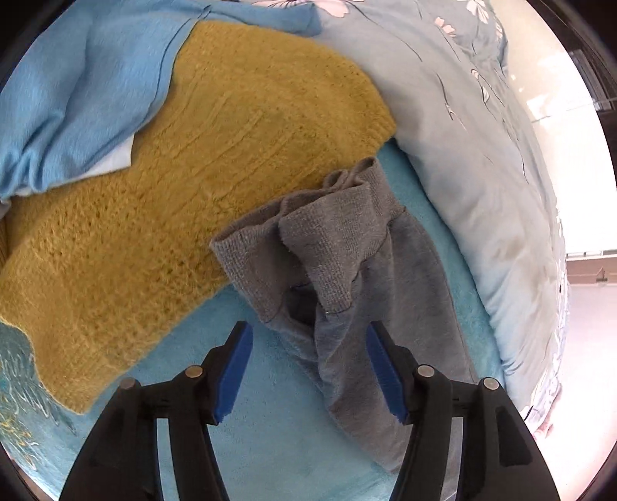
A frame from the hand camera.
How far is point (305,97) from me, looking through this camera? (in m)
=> 0.173
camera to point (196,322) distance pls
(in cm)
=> 16.3
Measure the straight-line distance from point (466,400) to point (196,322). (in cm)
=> 17.6
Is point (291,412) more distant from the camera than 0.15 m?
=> yes
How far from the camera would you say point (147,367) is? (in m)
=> 0.145
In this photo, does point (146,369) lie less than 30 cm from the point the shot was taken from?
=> yes
